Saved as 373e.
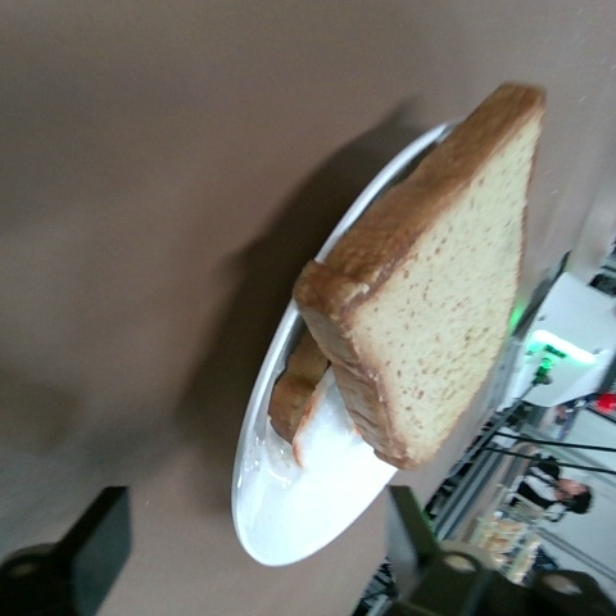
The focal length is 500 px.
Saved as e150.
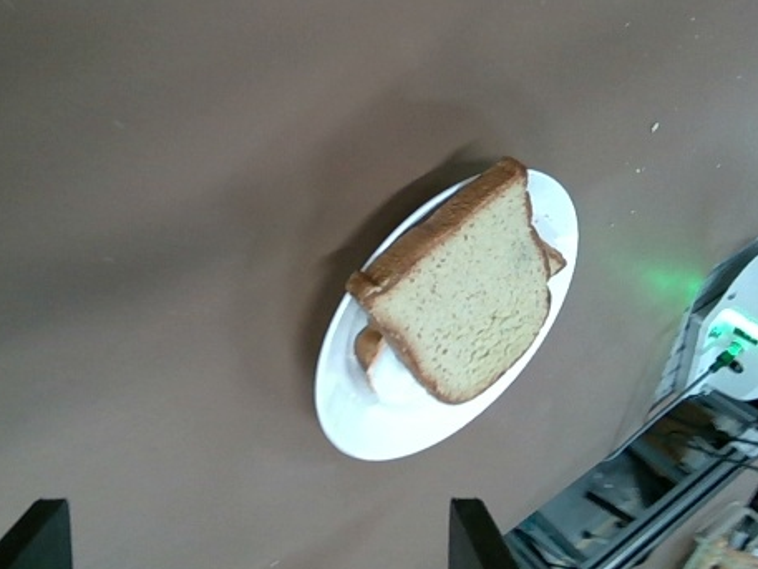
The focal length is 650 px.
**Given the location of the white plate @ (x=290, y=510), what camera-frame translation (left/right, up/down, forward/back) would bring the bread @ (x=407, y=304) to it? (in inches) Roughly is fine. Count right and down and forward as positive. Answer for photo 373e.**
[-1, 4, 3]

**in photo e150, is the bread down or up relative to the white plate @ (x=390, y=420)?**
up

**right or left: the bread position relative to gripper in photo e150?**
right

